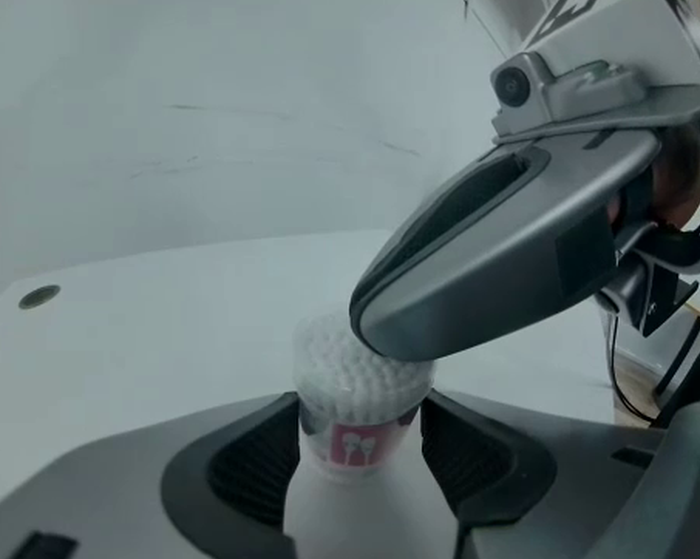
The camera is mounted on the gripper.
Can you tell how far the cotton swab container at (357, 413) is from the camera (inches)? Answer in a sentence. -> From the viewpoint of this photo, the cotton swab container at (357, 413) is 2.6 inches away.
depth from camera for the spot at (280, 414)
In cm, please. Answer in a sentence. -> Looking through the camera, the spot at (280, 414) is about 7.1 centimeters away.
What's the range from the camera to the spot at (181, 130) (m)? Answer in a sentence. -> In camera coordinates, the spot at (181, 130) has a depth of 0.446 meters.
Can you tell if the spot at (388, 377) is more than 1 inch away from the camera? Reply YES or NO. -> YES
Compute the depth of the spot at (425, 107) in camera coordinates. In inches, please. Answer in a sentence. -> In camera coordinates, the spot at (425, 107) has a depth of 35.3 inches.
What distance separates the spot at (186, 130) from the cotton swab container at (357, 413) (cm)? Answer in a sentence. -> The vector from the spot at (186, 130) to the cotton swab container at (357, 413) has a length of 69.6 centimeters.
